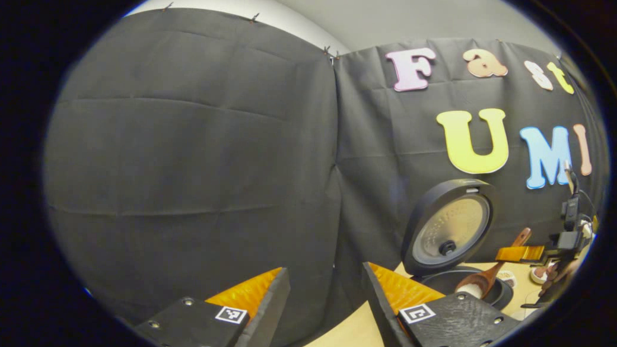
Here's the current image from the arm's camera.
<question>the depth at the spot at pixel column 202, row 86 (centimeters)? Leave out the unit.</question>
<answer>56.7</answer>
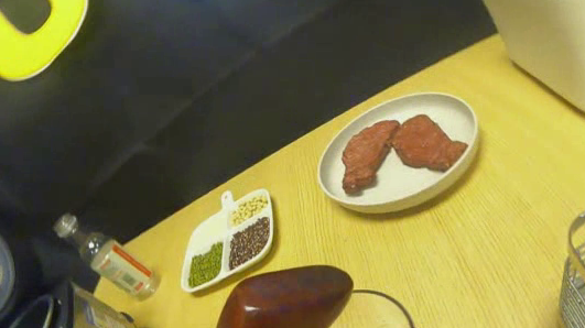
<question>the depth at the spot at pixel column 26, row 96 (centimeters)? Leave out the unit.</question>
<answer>54.9</answer>
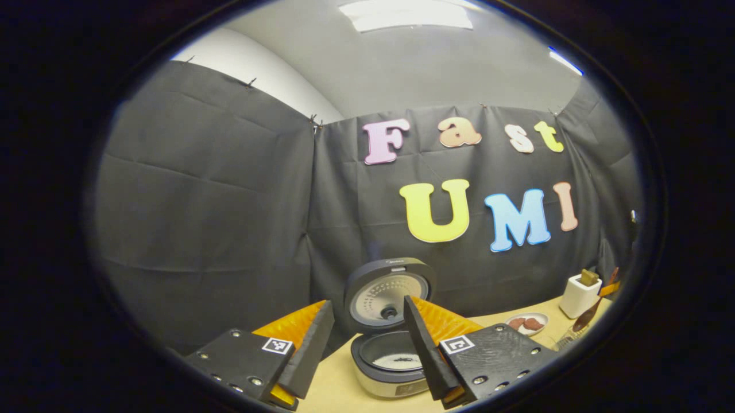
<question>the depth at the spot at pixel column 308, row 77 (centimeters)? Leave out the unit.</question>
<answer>216.1</answer>
